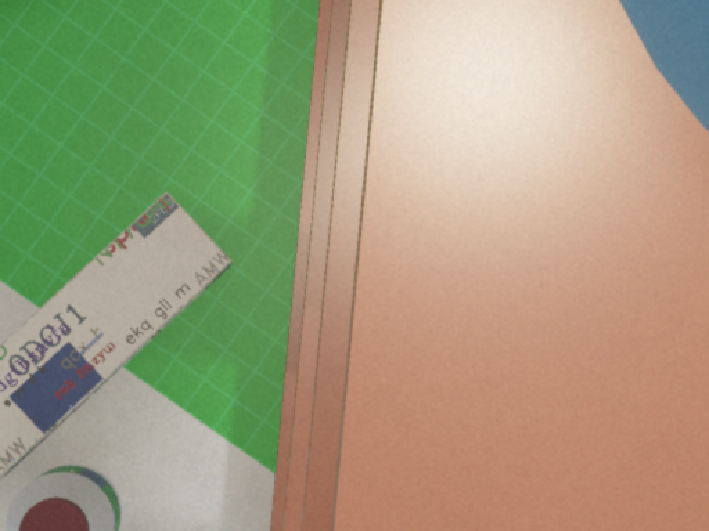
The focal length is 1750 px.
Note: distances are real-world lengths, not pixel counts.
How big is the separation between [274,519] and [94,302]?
0.462ft

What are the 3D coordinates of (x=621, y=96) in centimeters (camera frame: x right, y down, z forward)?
(6.9, -4.4, 45.3)

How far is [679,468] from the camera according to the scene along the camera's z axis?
0.449 m

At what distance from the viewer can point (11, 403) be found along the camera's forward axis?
2.721 feet

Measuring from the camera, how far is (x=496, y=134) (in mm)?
450

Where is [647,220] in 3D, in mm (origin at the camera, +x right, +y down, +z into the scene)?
(76, -12, 452)

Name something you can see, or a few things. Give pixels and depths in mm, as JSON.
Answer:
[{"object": "box", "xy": [46, 369], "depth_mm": 831}, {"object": "bottle", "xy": [64, 522], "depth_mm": 765}]

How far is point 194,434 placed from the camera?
87.4 cm

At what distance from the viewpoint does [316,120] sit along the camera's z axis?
2.875 ft

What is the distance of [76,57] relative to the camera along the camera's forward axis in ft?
2.887

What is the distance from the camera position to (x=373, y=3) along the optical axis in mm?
594

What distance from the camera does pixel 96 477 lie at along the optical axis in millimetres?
832

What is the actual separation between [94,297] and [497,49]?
422 millimetres
